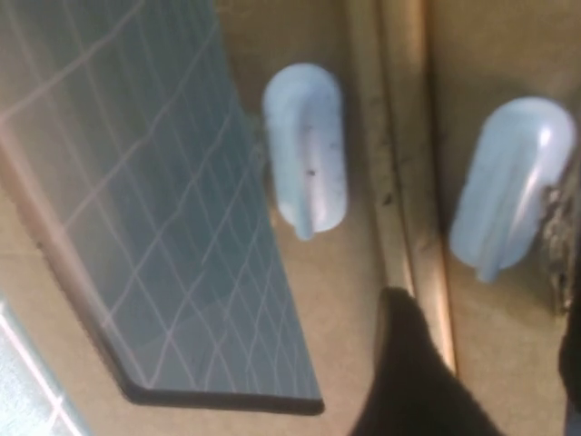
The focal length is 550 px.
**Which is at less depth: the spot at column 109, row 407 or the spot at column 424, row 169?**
spot at column 424, row 169

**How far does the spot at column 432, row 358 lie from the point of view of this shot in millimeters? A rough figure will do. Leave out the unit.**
85

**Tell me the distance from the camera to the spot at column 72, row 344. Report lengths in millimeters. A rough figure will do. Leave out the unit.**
188

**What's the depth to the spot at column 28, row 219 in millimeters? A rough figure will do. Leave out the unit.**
163

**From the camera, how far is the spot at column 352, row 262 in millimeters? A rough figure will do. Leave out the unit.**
134

